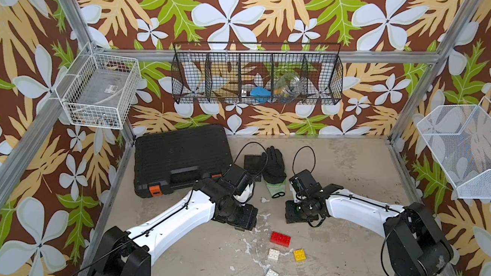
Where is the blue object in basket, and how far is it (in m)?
(260, 94), 0.955 m
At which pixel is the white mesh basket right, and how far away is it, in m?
(481, 155), 0.793 m
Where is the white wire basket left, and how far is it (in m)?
(100, 91), 0.869 m
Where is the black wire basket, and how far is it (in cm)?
(214, 73), 98.8 cm
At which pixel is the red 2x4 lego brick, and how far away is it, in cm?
(278, 238), 91.1 cm
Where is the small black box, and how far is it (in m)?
(251, 164), 1.061 m
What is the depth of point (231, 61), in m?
0.943
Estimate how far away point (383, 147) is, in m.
1.213
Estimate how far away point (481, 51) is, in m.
0.801
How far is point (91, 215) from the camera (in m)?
0.971
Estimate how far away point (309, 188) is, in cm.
75.9
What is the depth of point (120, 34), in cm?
90.6
